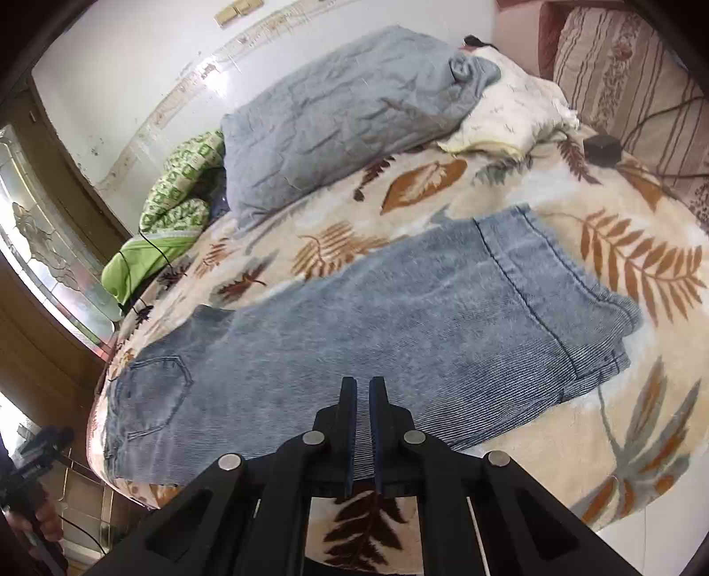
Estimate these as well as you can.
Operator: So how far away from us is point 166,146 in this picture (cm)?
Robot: About 76.9 cm.
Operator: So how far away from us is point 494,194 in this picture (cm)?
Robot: Estimated at 27.2 cm.
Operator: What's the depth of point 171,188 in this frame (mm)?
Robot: 588 mm or so.
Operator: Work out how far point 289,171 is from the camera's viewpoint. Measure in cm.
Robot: It's roughly 47.7 cm from the lens.
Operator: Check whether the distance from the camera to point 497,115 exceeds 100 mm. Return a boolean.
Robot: True
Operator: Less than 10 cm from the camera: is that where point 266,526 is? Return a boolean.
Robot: True
